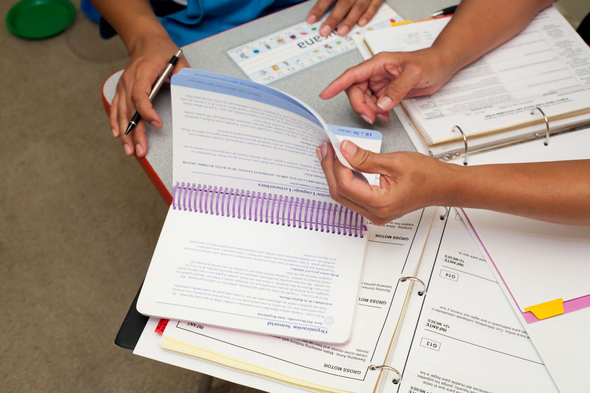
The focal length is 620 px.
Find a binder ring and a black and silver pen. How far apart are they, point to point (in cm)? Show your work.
Binder ring: at (463, 141), depth ≈ 64.8 cm
Black and silver pen: at (155, 89), depth ≈ 67.5 cm
Offset in the image plane ≈ 33.5 cm
Depth offset = 67.5 − 64.8 = 2.7 cm
Total distance = √(offset in the image plane² + depth offset²) = √(33.5² + 2.7²) = 33.6 cm
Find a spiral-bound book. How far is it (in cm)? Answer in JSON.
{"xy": [255, 215], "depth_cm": 58.8}
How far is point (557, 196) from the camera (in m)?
0.575
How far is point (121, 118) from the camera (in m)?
0.681
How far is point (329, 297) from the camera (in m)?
0.547
